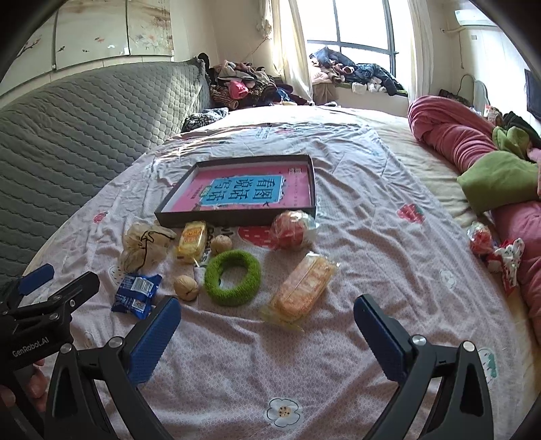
* **range to the point at (x=197, y=109) (centimetres):** 139.4
* **distance from camera to the point at (x=144, y=360) (centimetres):** 6.2
* **estimated depth of the point at (x=288, y=75) (centimetres):** 191.7
* **nearest to cam (the point at (x=427, y=292)|the point at (x=442, y=238)):** point at (x=427, y=292)
* **farther item, the point at (x=323, y=207) vs the point at (x=242, y=75):** point at (x=242, y=75)
* **the point at (x=442, y=238) → the point at (x=242, y=75) length (centimetres):** 218.7
